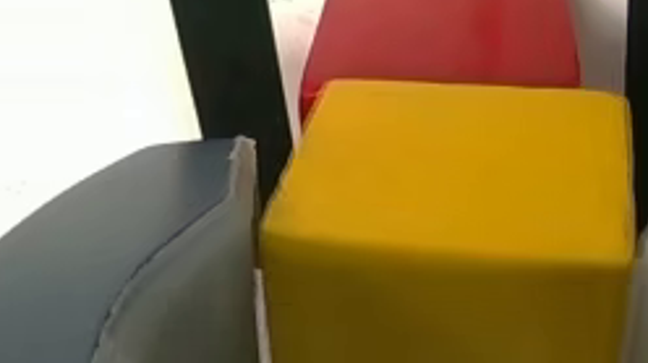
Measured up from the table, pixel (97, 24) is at 0.0 cm.
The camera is 16.9 cm above the table.
